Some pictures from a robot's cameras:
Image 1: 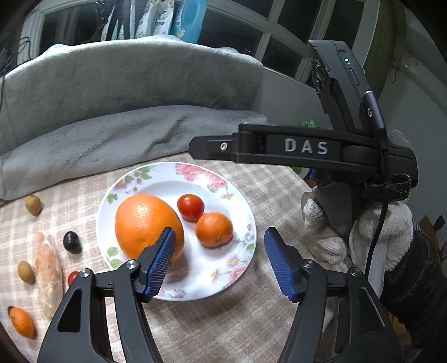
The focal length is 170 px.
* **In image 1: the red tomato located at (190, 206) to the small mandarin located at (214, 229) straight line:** 3.9 centimeters
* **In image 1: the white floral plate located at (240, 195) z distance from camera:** 22.2 centimeters
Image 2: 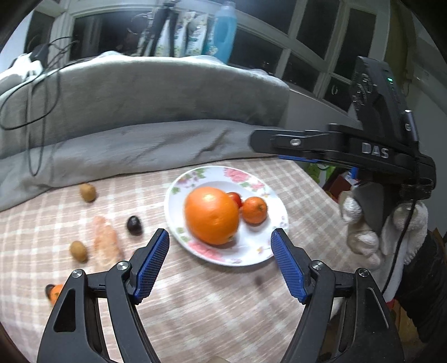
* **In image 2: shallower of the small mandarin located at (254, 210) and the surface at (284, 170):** the small mandarin located at (254, 210)
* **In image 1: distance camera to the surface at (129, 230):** 12.1 centimeters
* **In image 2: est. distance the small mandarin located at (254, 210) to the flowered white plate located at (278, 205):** 5.3 centimeters
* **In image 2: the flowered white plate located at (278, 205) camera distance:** 26.5 centimeters
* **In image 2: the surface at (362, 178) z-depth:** 11.4 centimeters
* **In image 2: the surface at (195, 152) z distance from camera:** 32.9 centimeters
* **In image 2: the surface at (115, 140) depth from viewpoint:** 24.8 centimeters
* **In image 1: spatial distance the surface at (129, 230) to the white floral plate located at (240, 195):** 14.3 centimeters
